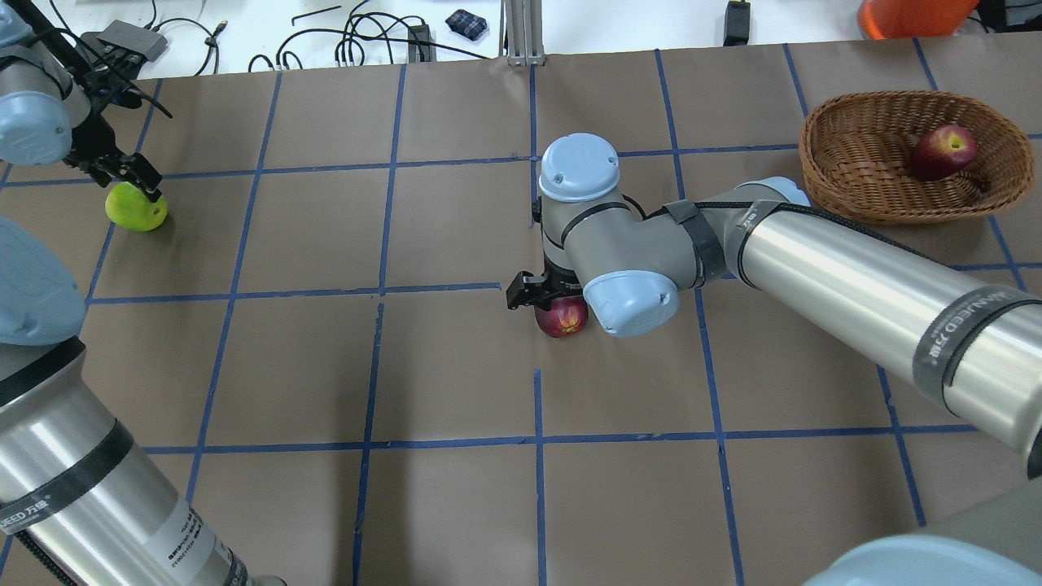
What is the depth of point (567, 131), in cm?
100.0
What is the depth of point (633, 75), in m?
1.043
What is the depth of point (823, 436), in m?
0.768
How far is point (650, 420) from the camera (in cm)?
78.9
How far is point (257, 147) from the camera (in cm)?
103.3
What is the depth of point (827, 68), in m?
1.032
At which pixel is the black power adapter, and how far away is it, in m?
(737, 15), 1.172 m
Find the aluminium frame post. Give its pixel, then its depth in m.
(521, 32), 0.999 m
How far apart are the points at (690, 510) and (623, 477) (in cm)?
9.3
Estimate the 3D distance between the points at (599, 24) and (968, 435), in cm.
98.7
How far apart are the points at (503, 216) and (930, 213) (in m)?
0.641
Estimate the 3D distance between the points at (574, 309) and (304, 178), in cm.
54.3
